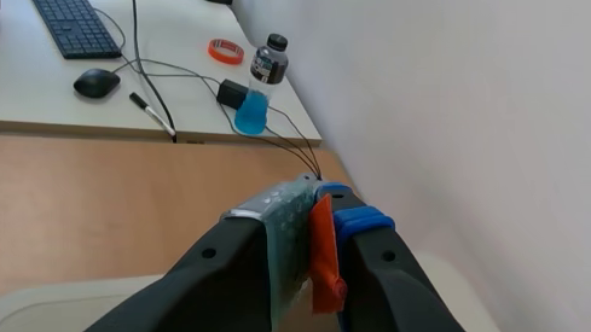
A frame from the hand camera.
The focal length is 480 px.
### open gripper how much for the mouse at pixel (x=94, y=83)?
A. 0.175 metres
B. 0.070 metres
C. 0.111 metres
B

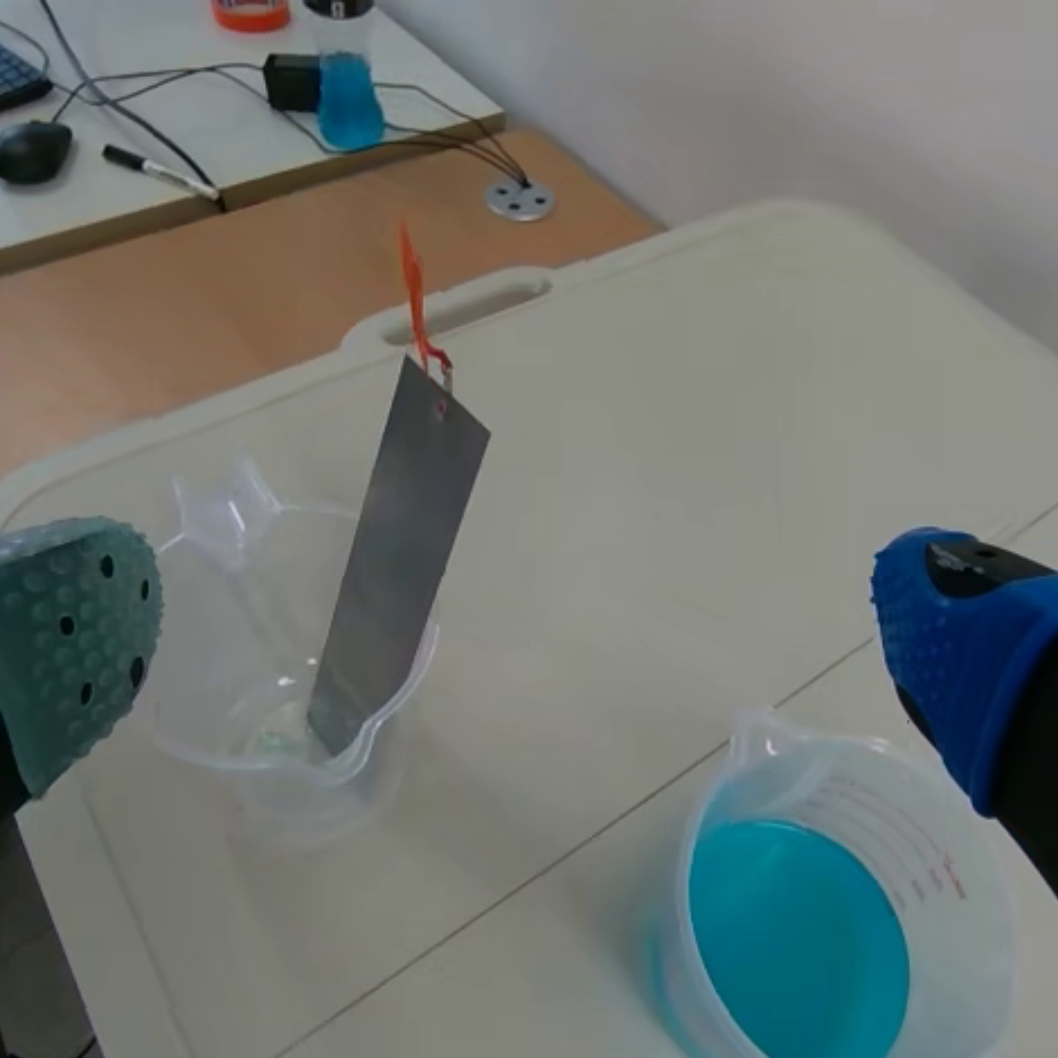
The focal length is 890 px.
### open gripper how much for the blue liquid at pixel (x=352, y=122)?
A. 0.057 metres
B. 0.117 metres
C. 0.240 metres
A

